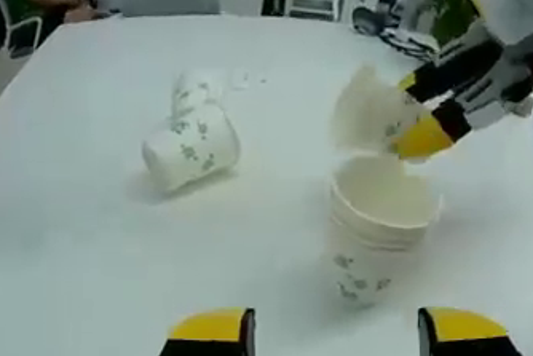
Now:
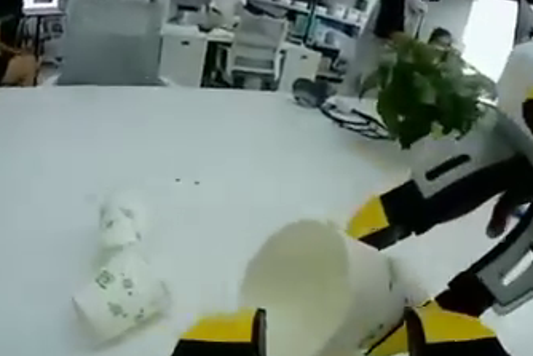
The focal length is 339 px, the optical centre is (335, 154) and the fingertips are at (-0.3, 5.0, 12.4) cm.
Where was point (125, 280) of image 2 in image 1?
[200, 125]
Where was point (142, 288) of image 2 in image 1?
[215, 134]
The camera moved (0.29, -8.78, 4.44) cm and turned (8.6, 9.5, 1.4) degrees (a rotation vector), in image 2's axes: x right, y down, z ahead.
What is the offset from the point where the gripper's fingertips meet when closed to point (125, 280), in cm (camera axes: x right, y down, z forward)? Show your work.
In image 1: (200, 125)
Lens distortion: too large to triangulate
Depth by eye ≈ 23.9 cm
Right of the camera ≈ -18.4 cm
Down from the camera ≈ 11.0 cm
Offset = (right, down, depth) - fingertips = (-18.4, 11.0, 23.9) - (-0.3, 5.0, 12.4) = (-18.1, 6.0, 11.5) cm
If I closed now, would that point be between the fingertips? no
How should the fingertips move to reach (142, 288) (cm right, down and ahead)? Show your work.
In image 1: (215, 134)
Lens distortion: too large to triangulate
Depth by eye ≈ 24.7 cm
Right of the camera ≈ -17.1 cm
Down from the camera ≈ 11.8 cm
Offset = (right, down, depth) - fingertips = (-17.1, 11.8, 24.7) - (-0.3, 5.0, 12.4) = (-16.8, 6.8, 12.3) cm
If I closed now, would that point be between the fingertips? no
